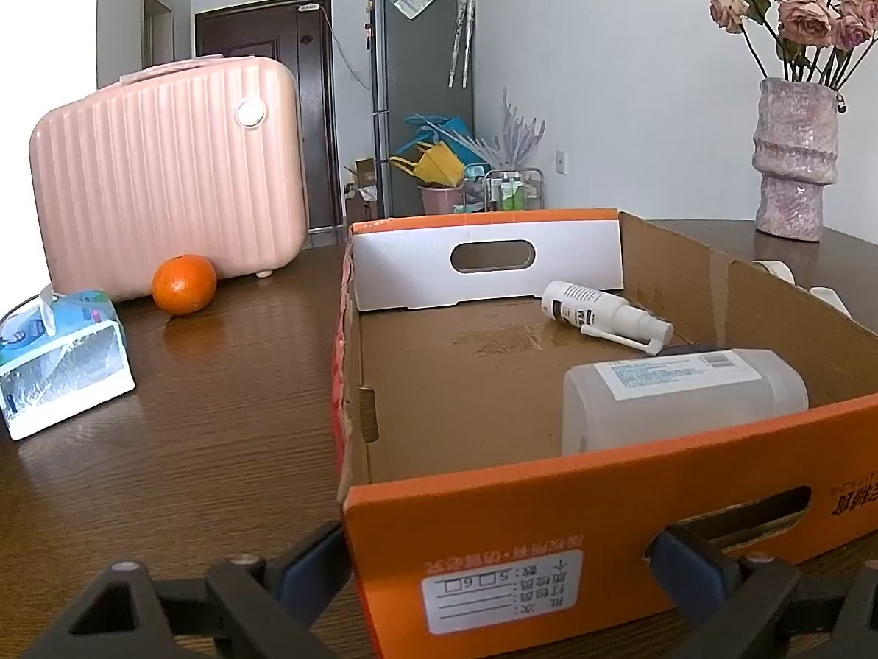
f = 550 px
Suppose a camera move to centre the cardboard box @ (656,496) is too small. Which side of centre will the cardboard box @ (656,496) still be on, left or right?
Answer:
right
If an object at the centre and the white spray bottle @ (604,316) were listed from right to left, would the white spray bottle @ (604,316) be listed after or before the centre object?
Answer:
before
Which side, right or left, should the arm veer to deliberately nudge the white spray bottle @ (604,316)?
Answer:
right
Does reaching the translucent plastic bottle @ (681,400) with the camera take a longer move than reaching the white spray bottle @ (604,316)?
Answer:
no
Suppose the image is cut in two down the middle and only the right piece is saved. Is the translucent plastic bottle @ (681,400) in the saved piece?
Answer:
yes
